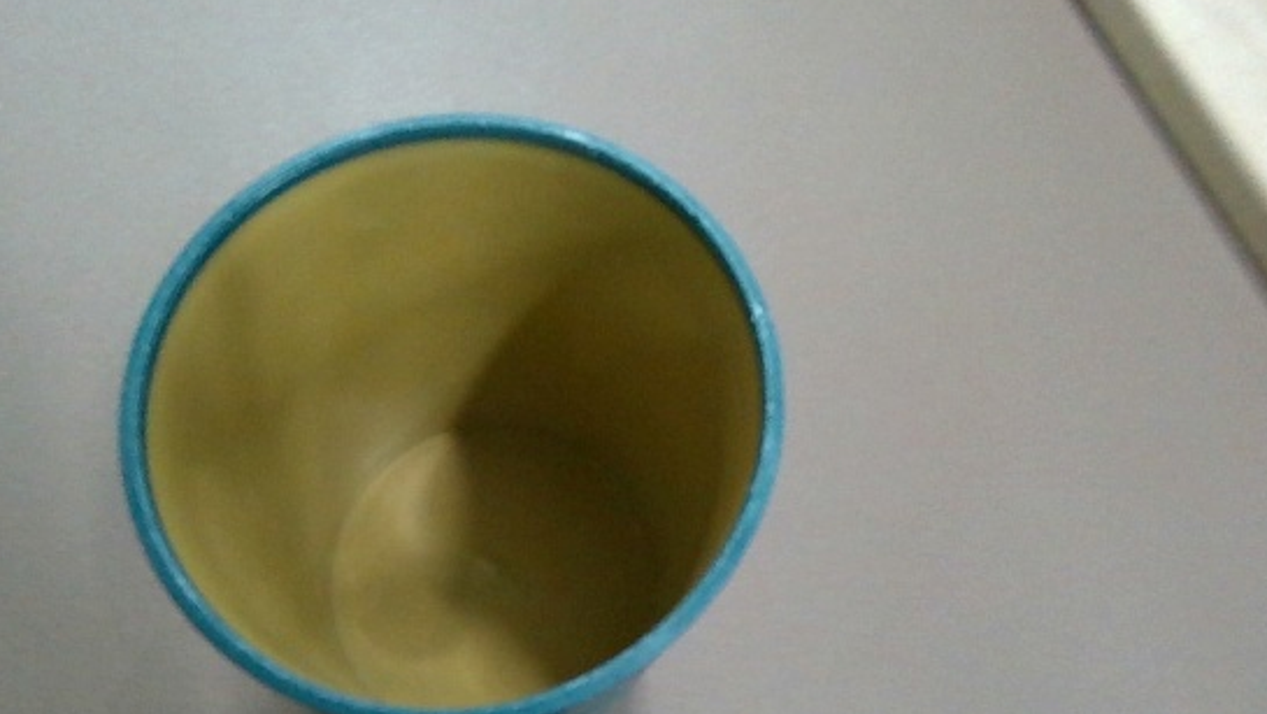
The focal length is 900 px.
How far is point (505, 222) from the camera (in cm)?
13.1
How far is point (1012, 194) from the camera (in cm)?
28.8
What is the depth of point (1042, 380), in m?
0.263
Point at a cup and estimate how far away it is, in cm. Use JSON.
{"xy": [454, 396], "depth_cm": 18.3}
